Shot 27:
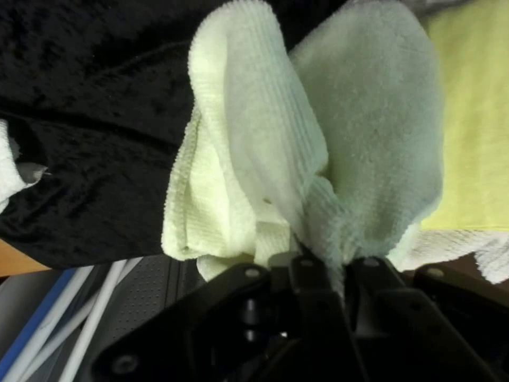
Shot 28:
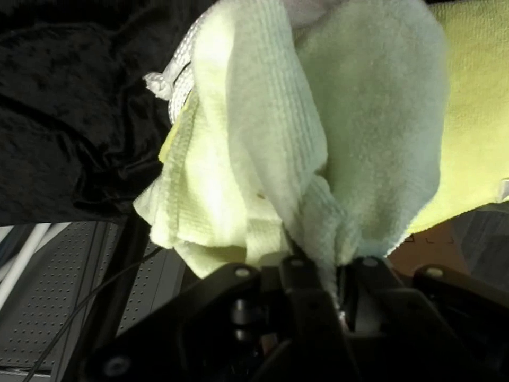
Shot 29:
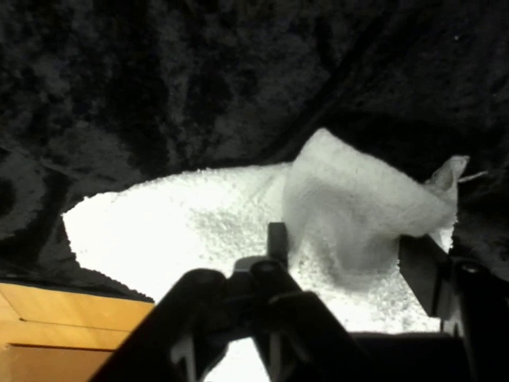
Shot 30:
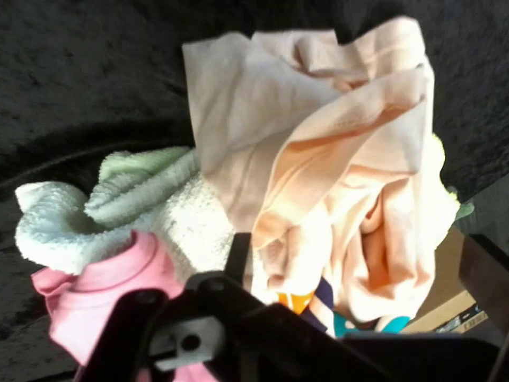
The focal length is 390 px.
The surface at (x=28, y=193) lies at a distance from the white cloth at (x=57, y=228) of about 5.0 centimeters.
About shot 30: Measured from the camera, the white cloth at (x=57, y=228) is 24.2 centimeters away.
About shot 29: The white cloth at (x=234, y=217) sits 17.5 centimeters from the camera.
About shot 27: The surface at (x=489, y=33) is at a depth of 23.0 centimeters.
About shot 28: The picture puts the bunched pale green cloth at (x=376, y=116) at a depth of 15.5 centimeters.
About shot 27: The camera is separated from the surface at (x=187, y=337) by 9.2 centimeters.
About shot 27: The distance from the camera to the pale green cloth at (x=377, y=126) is 15.5 centimeters.
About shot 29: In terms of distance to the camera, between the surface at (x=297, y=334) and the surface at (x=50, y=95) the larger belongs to the surface at (x=50, y=95).
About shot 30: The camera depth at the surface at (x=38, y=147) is 26.2 centimeters.
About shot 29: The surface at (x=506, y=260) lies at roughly 19.1 centimeters from the camera.
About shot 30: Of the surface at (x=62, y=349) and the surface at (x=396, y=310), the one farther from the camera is the surface at (x=62, y=349).
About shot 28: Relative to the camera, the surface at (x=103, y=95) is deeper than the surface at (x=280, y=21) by 19.7 centimeters.
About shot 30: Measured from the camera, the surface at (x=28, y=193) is 27.3 centimeters away.
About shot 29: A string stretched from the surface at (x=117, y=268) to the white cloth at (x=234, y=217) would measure 7.9 centimeters.
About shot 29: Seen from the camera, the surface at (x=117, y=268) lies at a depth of 21.2 centimeters.
